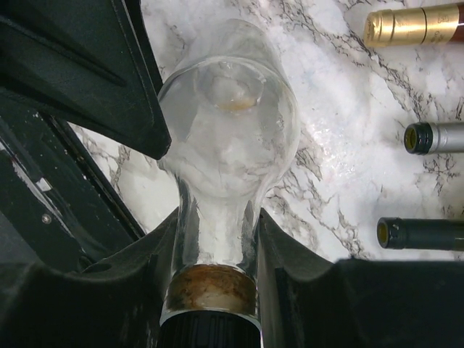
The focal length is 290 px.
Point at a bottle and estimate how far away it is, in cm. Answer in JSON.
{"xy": [425, 138], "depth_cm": 23.3}
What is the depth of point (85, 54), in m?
0.108
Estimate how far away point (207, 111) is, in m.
0.139
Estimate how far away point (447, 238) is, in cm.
25.1
